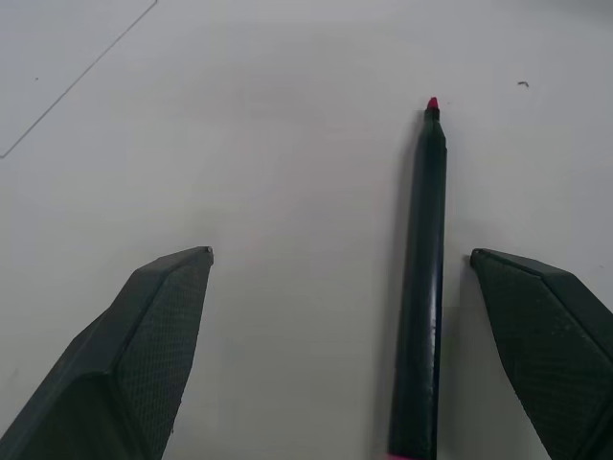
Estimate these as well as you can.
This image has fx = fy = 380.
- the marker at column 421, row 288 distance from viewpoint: 0.10 m
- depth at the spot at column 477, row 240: 0.11 m
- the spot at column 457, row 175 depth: 0.12 m
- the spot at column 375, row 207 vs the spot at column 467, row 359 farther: The spot at column 375, row 207
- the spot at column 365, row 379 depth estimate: 0.09 m
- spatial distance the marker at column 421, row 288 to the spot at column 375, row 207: 0.03 m
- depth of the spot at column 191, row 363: 0.08 m
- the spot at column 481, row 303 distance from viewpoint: 0.10 m
